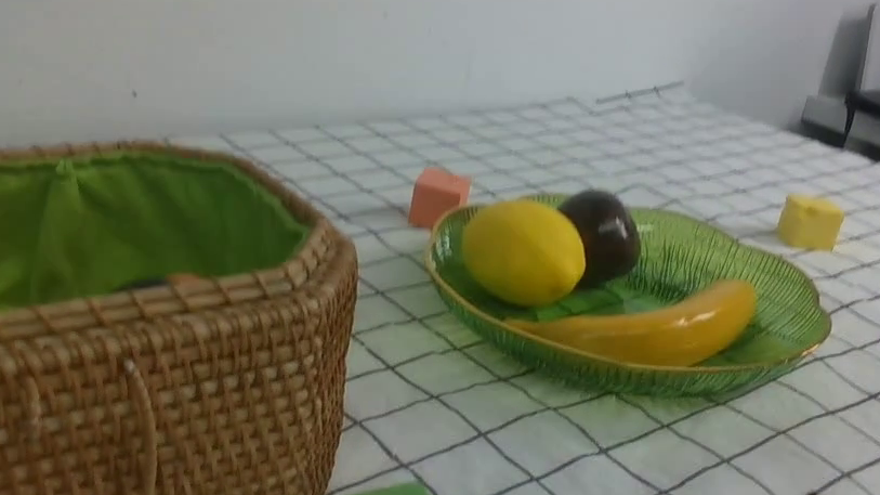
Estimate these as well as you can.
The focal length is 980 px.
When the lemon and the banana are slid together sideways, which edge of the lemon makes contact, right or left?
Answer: right
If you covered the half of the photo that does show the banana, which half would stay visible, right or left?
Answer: left
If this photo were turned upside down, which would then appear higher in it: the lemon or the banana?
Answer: the banana
